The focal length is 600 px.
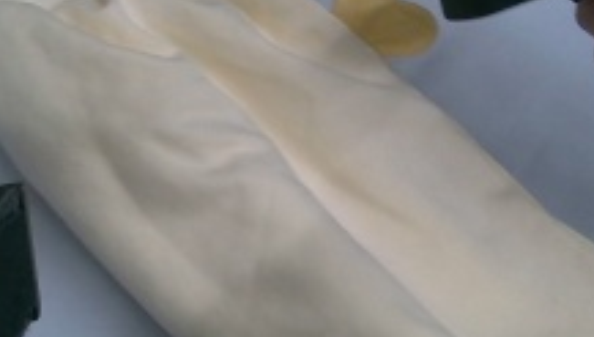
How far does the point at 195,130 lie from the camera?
0.175 m

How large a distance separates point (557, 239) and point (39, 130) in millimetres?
197

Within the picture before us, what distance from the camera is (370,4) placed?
22.9 centimetres

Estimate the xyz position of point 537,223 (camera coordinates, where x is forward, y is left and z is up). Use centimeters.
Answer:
(24.2, -9.6, -2.2)

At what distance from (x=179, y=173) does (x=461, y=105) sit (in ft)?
0.630

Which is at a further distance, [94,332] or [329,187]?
[329,187]

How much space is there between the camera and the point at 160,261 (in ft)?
0.558

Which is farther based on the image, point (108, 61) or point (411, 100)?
point (411, 100)

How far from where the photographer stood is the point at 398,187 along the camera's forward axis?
21.7 centimetres

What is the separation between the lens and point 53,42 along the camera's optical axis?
173 millimetres

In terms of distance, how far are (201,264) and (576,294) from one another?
0.494 feet

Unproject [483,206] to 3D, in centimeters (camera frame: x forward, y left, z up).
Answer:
(23.5, -7.2, -1.5)

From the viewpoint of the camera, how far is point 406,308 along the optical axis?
0.175 metres

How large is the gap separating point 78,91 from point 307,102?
0.250ft

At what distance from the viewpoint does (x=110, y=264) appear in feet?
0.575

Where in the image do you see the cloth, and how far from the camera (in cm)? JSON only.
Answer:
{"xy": [266, 234], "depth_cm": 17.0}

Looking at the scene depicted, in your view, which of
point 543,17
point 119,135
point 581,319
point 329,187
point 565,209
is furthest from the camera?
point 543,17

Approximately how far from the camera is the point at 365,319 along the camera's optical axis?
0.168 m
